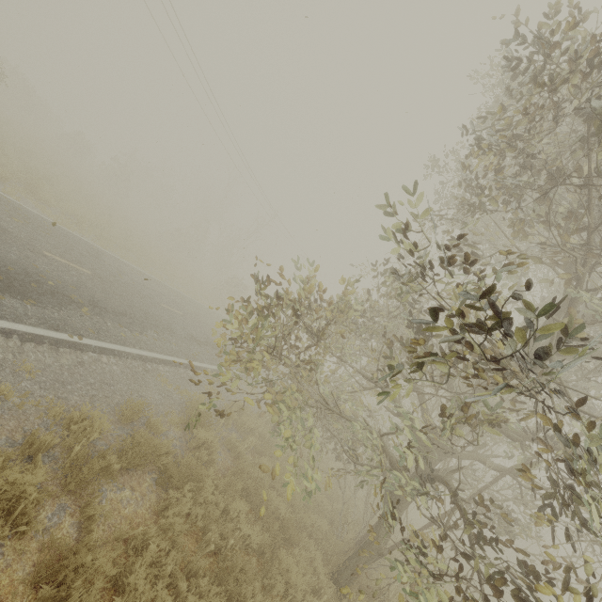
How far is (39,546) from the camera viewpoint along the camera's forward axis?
342 centimetres

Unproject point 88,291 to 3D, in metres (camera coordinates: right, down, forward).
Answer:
(-6.13, -0.29, 8.70)

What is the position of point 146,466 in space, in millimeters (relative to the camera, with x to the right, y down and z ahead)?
(-2606, 2781, 5070)

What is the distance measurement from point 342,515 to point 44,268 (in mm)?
11124

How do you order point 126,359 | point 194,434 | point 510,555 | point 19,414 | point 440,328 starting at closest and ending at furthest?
point 440,328 → point 19,414 → point 194,434 → point 126,359 → point 510,555

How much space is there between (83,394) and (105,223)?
1360cm

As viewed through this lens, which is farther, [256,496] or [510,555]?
[510,555]

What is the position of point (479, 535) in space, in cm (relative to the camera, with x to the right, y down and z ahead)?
(252, 332, 425)

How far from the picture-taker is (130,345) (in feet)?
27.0

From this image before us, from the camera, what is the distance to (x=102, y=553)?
135 inches

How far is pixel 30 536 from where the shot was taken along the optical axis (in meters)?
3.41

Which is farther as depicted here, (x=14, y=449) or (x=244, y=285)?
(x=244, y=285)

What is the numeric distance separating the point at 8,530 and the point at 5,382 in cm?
248

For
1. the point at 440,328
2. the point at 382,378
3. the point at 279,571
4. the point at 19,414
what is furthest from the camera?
the point at 279,571

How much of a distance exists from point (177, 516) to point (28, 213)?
36.0ft

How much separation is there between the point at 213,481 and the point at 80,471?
7.42 feet

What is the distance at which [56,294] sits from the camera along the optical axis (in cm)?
728

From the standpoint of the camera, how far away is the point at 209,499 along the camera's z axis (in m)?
5.57

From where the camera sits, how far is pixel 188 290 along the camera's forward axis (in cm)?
2234

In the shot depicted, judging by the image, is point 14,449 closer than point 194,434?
Yes

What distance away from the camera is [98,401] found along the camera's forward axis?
19.2ft
